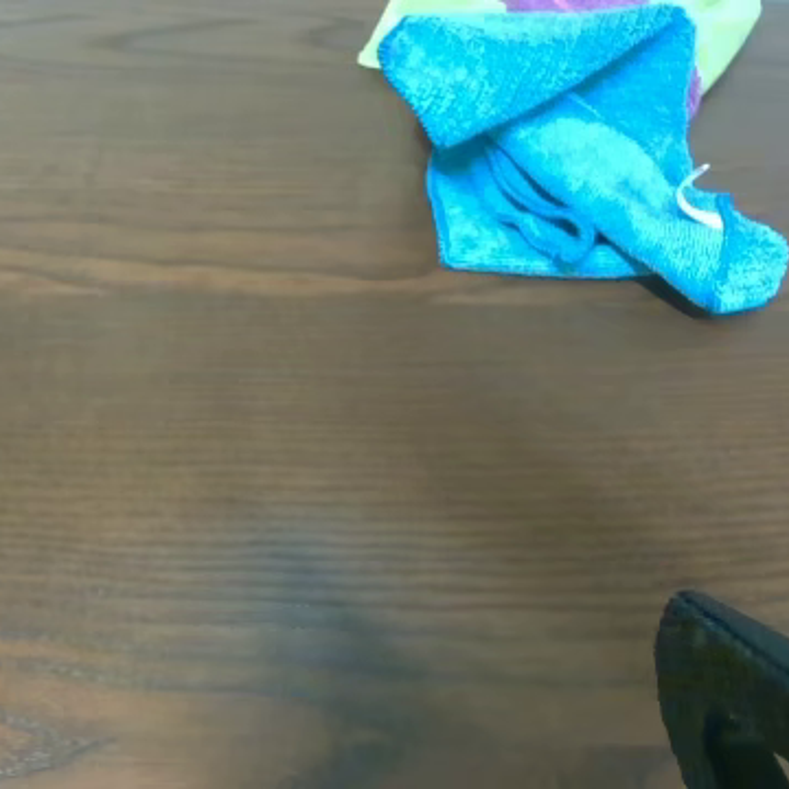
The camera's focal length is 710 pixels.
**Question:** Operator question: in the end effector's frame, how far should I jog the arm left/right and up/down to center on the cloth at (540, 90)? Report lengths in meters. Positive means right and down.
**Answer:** (0.106, -0.062)

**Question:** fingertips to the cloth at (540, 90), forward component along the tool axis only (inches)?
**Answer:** 10.9

